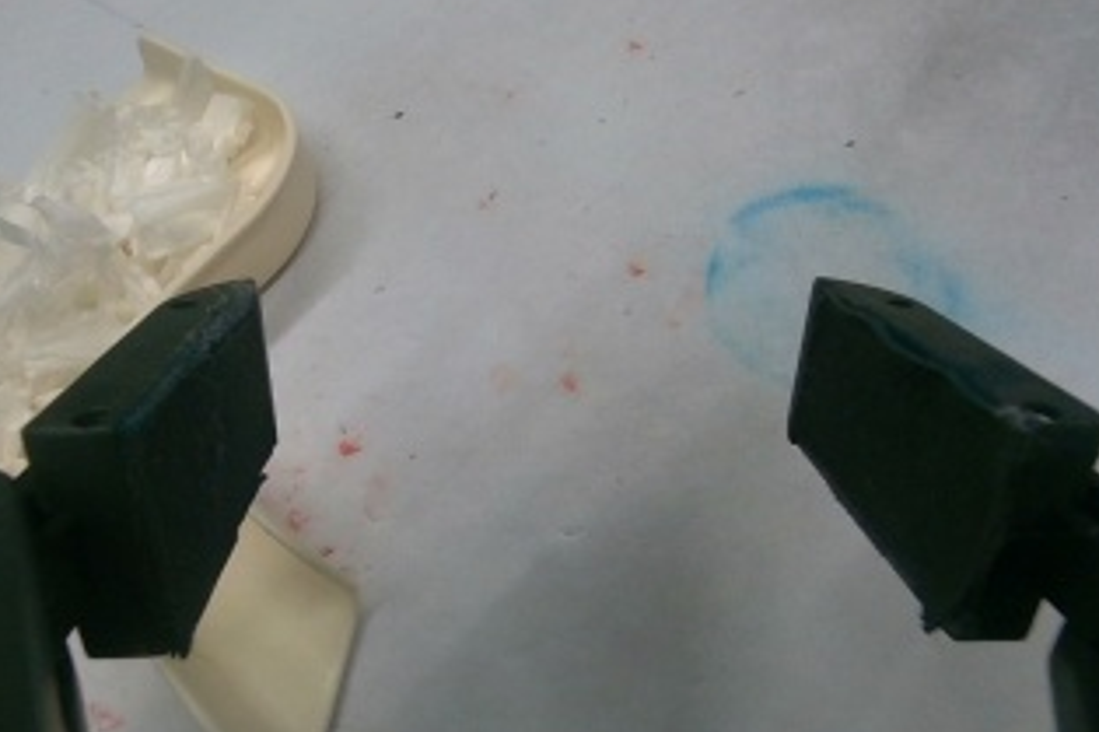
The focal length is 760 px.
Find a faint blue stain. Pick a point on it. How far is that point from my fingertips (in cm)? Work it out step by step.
Where the fingertips would meet: at (527, 345), depth ~ 10.8 cm
Faint blue stain: at (817, 229), depth ~ 15.4 cm
Ahead = object depth - fingertip depth = 15.4 - 10.8 = 4.6 cm
Right of the fingertips ~ 6.1 cm
Down from the fingertips ~ -2.6 cm
Total distance = sqrt(ahead**2 + right**2 + down**2) = sqrt(4.6**2 + 6.1**2 + (-2.6)**2) = 8.1 cm
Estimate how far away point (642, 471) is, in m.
0.137
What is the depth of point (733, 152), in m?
0.170
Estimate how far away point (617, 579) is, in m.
0.128
